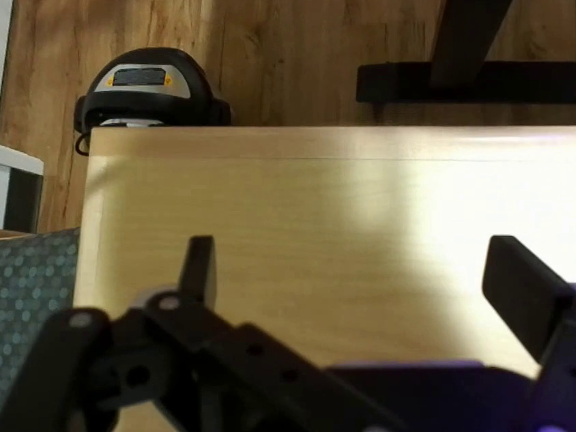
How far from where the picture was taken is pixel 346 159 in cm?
32.7

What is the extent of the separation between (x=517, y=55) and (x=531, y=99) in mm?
134

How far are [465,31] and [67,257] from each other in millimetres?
653

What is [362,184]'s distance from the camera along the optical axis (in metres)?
0.323

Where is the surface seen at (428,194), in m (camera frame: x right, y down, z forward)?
(0.087, -0.014, 0.314)

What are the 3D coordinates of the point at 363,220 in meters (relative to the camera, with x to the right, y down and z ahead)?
(0.047, 0.002, 0.320)

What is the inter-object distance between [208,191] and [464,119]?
860mm

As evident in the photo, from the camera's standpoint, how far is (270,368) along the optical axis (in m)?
0.088

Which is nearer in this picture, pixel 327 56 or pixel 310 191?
pixel 310 191

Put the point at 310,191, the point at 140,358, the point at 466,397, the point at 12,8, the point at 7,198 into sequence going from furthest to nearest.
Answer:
the point at 12,8 → the point at 7,198 → the point at 310,191 → the point at 140,358 → the point at 466,397

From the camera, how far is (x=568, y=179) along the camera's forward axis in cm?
30.1

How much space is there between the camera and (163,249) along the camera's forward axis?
34.3 centimetres

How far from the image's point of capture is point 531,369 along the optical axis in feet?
0.960

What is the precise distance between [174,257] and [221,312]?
1.98 inches

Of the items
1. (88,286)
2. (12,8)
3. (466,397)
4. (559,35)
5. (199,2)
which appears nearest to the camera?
(466,397)

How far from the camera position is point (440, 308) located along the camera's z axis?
1.001ft

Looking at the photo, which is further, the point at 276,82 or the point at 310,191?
the point at 276,82

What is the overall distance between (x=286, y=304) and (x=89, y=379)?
23.4 centimetres

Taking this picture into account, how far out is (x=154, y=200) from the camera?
0.348 metres

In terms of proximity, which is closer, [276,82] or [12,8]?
[276,82]

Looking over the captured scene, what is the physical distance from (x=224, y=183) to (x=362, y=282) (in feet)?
0.369

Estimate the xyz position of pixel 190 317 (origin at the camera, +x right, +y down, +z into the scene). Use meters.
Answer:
(-0.022, 0.023, 0.111)

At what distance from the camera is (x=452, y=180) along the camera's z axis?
1.025ft
